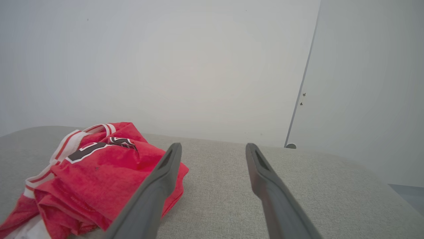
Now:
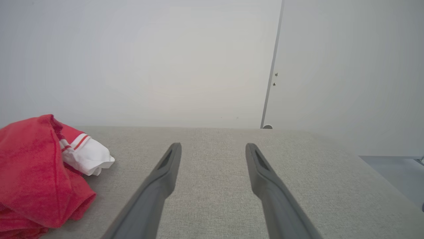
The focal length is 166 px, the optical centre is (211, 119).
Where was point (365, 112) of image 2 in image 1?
[397, 140]
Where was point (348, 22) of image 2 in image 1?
[382, 48]
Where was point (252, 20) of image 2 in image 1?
[284, 42]
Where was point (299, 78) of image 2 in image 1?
[328, 100]
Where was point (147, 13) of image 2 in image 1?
[186, 32]
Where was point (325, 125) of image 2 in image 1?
[353, 150]
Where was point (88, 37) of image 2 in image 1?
[132, 50]
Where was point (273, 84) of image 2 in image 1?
[300, 104]
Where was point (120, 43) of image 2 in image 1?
[159, 57]
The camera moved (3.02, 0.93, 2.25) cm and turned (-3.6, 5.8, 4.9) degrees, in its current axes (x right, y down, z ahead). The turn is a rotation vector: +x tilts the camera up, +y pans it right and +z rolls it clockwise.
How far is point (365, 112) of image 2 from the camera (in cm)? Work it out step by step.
Same point in image 1: (397, 140)
Lens distortion: too large to triangulate
Depth ≈ 70.0 cm
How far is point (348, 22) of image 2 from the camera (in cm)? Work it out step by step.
Same point in image 1: (382, 48)
Lens distortion: too large to triangulate
Depth ≈ 55.0 cm
